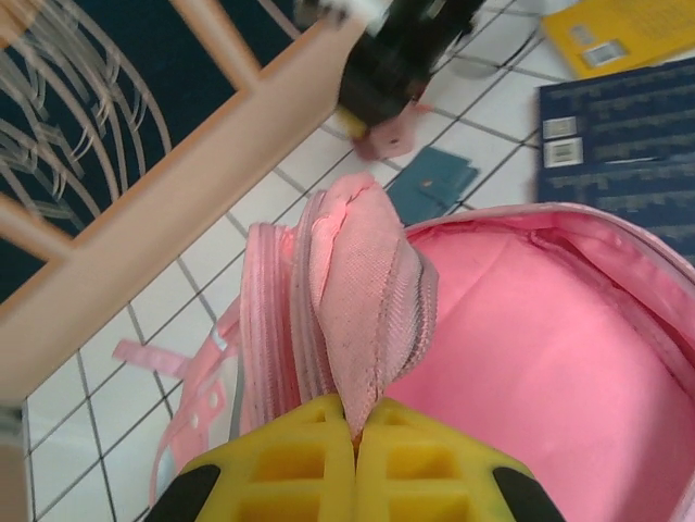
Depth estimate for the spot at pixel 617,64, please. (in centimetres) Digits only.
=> 46.5
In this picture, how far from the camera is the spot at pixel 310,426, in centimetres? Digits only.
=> 7.6
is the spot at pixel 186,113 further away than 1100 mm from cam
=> No
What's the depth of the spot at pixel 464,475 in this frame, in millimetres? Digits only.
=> 62
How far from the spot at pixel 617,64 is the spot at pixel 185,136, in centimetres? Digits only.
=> 53.8
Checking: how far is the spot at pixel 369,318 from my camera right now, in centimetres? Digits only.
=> 8.4
